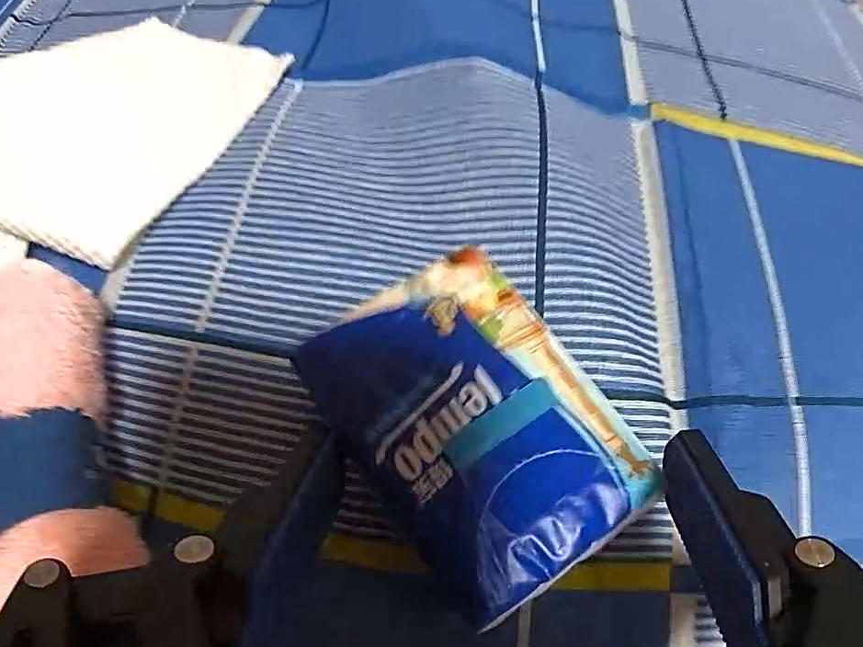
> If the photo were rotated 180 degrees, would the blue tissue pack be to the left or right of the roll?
left
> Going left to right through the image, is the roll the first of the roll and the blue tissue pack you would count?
yes
